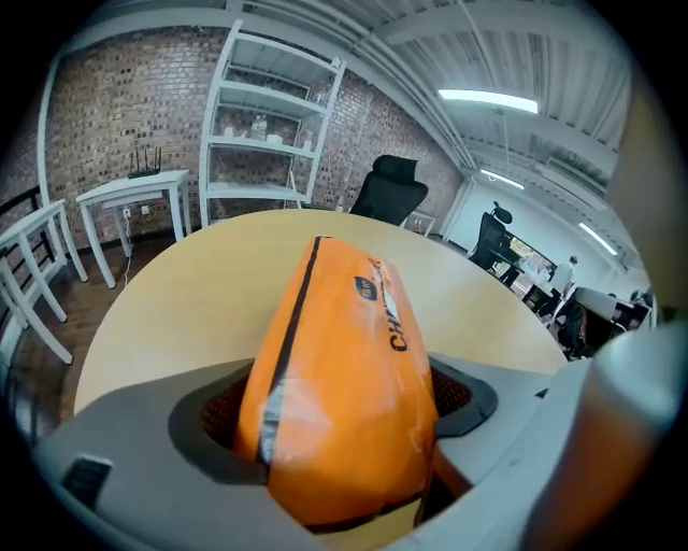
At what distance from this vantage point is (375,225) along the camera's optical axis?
0.58 metres

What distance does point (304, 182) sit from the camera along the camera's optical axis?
1.90 meters

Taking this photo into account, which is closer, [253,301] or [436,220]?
[253,301]

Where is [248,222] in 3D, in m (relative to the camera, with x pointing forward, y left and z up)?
(0.339, 0.222, 0.121)

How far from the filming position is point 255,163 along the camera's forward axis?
1420 mm

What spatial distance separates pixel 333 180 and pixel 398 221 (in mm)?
1604

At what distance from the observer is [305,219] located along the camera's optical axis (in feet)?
1.46

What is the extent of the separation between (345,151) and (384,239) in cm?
214.2

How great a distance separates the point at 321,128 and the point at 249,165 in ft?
2.85

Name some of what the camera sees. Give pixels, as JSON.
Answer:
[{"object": "bag", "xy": [344, 378]}]

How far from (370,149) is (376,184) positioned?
1.69m

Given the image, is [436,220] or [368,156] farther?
[436,220]

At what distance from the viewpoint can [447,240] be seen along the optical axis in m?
4.87

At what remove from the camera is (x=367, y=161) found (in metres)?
2.19

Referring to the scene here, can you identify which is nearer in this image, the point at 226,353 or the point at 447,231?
the point at 226,353

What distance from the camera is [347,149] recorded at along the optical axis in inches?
75.23

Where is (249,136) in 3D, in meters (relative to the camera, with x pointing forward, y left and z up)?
(0.962, 0.754, 1.110)

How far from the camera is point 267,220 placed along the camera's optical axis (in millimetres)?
374
